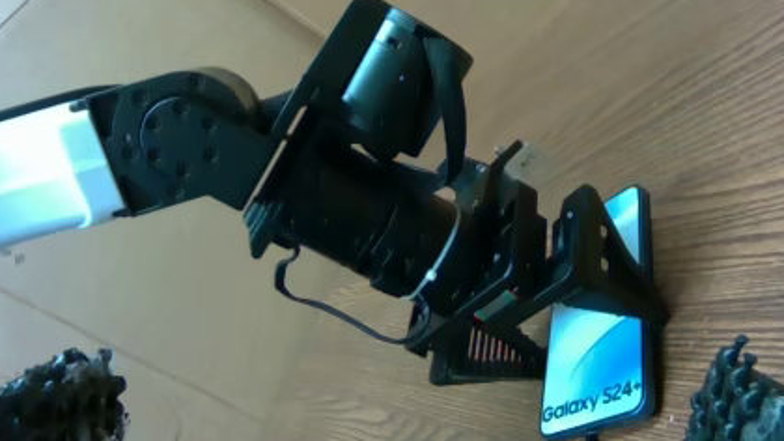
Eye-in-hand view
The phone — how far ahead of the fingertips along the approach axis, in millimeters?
191 mm
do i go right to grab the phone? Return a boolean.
true
